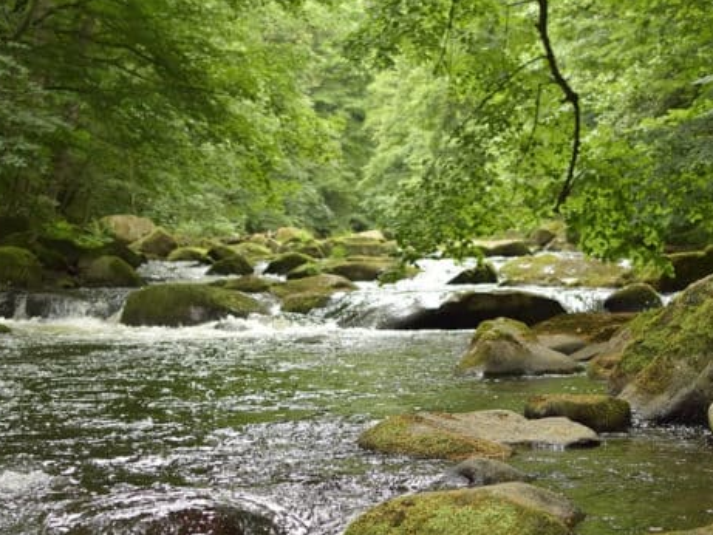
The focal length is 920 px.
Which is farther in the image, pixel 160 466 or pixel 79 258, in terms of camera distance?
pixel 79 258

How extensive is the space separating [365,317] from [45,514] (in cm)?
1016

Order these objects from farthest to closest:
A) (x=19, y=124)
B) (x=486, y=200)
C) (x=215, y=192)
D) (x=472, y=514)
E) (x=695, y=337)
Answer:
(x=215, y=192), (x=19, y=124), (x=695, y=337), (x=486, y=200), (x=472, y=514)

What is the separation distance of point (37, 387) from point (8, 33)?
27.8 feet

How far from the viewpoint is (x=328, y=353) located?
467 inches

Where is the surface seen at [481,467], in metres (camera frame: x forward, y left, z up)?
(5.50, -0.75, -1.19)

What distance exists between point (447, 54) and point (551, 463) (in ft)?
9.88

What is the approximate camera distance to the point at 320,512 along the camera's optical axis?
511 cm

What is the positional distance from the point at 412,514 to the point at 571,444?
2312mm

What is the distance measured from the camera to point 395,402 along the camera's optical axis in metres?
8.37

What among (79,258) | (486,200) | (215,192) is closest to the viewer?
(486,200)

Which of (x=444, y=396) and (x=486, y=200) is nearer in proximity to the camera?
(x=486, y=200)

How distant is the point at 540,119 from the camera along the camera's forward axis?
5903 mm

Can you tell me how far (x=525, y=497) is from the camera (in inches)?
184

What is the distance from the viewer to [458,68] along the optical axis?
20.9 feet

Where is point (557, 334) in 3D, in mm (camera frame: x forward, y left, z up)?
(11730, -2554, -854)

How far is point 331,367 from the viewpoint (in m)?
10.7

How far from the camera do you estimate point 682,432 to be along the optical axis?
22.8 feet

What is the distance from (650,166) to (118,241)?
20678 millimetres

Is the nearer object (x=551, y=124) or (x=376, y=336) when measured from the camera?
(x=551, y=124)

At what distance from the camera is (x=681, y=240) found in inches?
737

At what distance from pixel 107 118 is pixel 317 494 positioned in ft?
39.4

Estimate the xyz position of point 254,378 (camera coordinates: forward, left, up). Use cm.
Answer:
(996, 110, -119)
